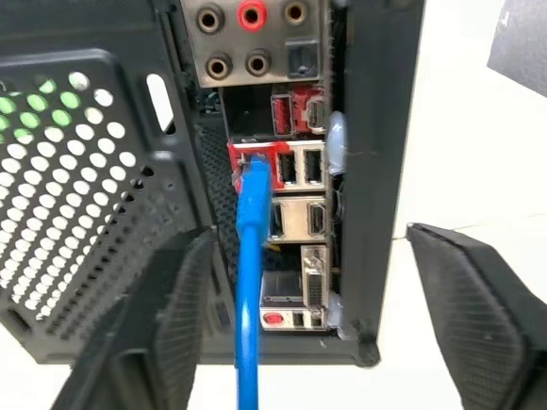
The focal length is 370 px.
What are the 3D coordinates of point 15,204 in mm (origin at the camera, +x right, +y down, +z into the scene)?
(-97, 0, 140)

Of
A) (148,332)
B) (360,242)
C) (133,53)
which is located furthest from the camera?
(360,242)

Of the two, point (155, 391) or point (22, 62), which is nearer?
point (155, 391)

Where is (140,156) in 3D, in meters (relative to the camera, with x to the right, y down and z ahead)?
(-0.045, -0.016, 0.126)

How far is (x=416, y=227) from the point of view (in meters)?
0.101

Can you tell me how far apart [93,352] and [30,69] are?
0.295 ft

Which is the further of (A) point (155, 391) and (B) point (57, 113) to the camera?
(B) point (57, 113)

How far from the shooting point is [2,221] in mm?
145

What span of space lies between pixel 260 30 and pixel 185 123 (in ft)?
0.120

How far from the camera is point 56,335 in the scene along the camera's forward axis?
18.9cm

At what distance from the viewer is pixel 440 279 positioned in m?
0.087

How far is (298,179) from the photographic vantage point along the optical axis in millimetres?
134

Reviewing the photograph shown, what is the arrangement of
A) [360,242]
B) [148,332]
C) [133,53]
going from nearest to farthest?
[148,332]
[133,53]
[360,242]

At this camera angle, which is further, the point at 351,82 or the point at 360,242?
the point at 360,242

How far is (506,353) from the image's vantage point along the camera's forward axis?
6.3 centimetres

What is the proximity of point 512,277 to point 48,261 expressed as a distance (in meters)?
0.167

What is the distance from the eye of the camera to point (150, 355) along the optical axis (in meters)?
0.060

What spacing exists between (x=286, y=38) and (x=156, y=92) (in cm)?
4.3

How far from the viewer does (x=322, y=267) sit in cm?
15.9

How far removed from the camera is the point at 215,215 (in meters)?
0.144

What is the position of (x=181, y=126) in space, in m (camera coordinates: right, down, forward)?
(-0.029, -0.025, 0.120)

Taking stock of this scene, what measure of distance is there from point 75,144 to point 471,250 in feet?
0.394
